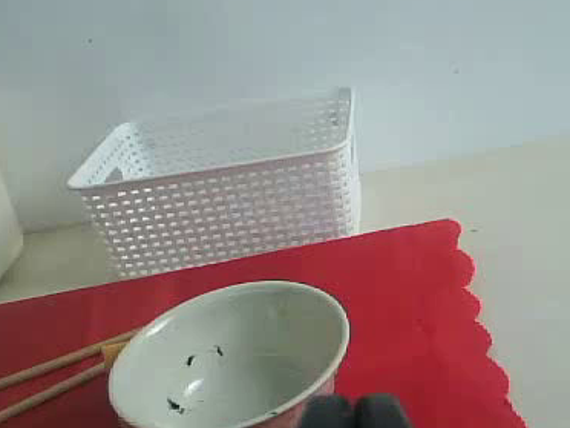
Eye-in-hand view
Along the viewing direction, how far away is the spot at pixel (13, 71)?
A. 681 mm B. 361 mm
A
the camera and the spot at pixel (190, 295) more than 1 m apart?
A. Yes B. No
B
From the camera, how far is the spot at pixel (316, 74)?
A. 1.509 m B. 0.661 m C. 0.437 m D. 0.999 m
B
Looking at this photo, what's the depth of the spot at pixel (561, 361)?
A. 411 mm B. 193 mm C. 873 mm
A
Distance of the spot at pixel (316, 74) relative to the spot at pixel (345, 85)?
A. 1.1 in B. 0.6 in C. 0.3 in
A
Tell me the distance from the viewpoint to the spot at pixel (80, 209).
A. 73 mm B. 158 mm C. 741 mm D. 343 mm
C
